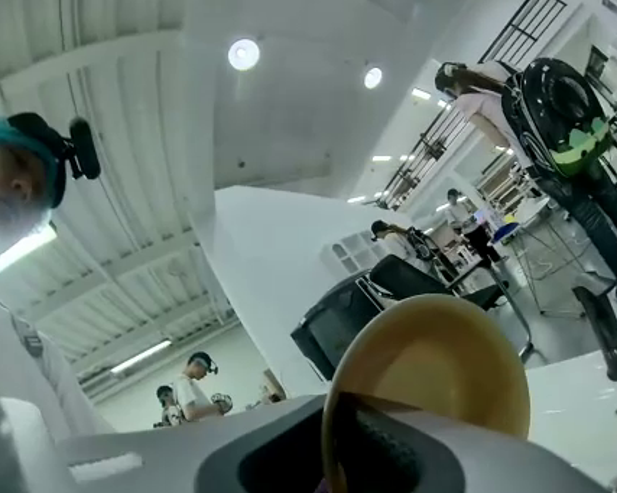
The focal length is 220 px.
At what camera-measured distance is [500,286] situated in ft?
3.198

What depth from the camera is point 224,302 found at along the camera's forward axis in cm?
393.8

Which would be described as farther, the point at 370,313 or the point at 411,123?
the point at 411,123

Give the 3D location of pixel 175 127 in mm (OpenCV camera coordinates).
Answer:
(-948, -863, 1420)

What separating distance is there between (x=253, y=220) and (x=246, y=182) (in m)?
3.393

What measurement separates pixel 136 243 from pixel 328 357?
2255mm

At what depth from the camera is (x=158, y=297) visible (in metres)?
2.941

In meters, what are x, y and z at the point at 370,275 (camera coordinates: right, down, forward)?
(0.414, 0.187, 1.414)

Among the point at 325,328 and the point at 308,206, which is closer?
the point at 325,328

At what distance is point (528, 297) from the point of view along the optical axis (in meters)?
1.364

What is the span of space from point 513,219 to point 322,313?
4.660 ft

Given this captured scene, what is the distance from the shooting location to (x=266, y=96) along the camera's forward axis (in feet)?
14.733

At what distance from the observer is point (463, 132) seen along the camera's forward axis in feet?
14.056

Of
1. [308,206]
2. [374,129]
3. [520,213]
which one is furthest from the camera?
[374,129]

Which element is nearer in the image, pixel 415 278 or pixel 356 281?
pixel 415 278

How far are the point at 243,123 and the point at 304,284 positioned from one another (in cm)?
400.5

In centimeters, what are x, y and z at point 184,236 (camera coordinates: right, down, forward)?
(-140.6, -14.7, 239.2)

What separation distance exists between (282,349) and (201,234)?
4.199ft

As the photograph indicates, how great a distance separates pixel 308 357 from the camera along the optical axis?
1.618 metres

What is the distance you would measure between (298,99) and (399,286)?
17.459 feet

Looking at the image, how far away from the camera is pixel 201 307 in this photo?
363.9 centimetres

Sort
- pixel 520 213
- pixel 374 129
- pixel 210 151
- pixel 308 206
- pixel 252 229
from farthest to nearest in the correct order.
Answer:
1. pixel 374 129
2. pixel 308 206
3. pixel 252 229
4. pixel 210 151
5. pixel 520 213

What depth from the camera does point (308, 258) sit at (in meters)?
3.178
